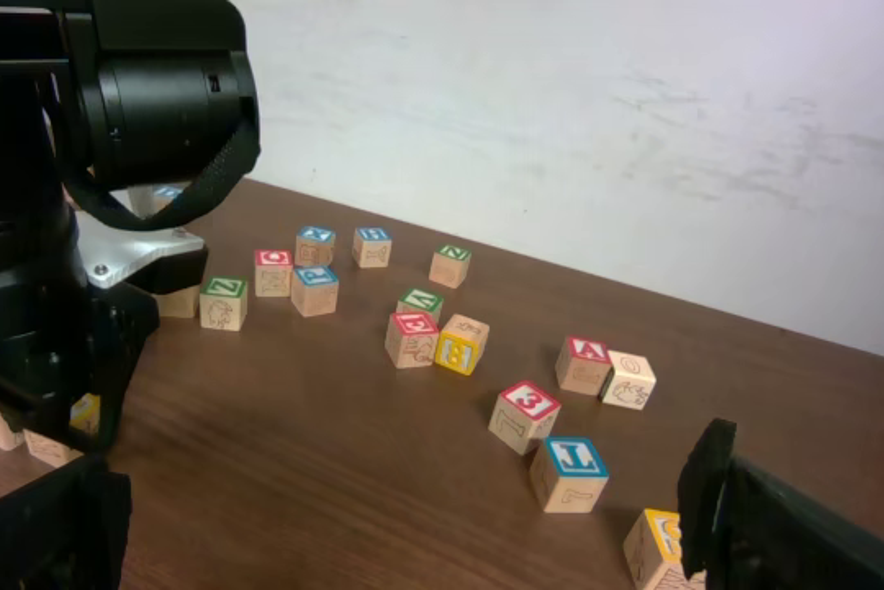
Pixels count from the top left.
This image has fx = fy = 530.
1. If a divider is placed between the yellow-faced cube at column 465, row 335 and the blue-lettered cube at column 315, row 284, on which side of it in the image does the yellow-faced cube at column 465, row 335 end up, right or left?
Right.
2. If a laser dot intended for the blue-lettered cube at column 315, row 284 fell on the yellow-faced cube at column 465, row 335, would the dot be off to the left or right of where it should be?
Right.
